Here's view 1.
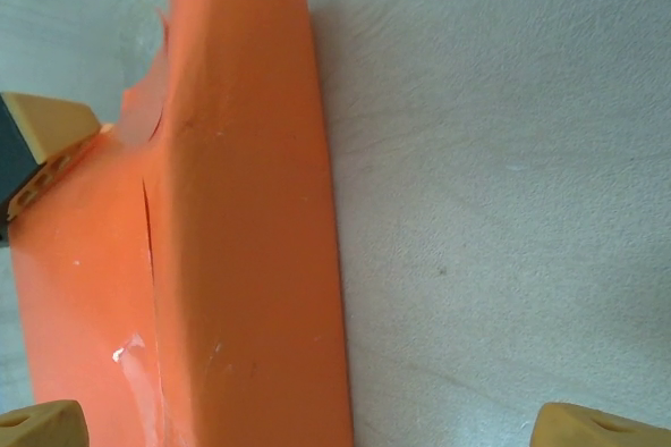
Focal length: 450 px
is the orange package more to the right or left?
left

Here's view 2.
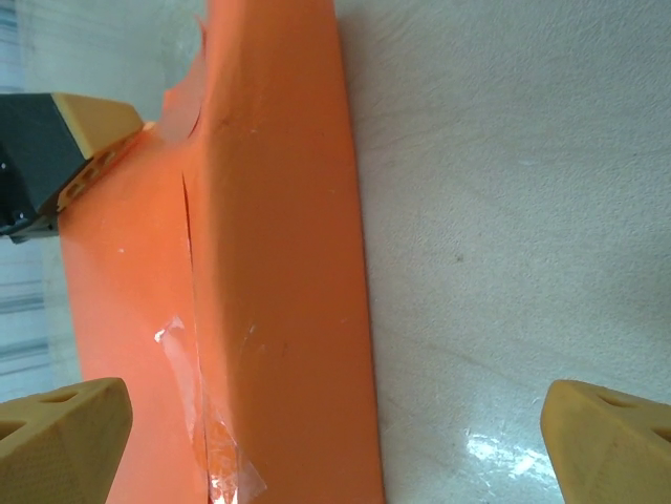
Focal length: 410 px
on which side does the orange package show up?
left

